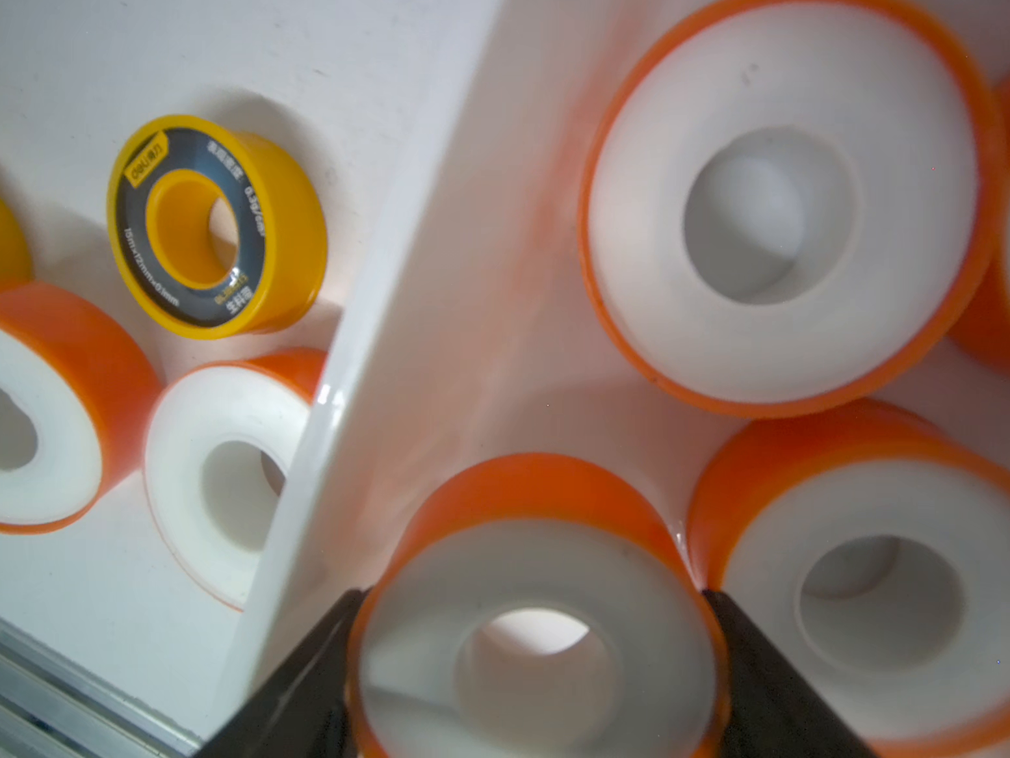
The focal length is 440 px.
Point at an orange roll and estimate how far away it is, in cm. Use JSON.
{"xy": [30, 385], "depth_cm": 12.2}
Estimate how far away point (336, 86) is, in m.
0.120
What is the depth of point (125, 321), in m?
0.150
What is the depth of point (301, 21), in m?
0.119
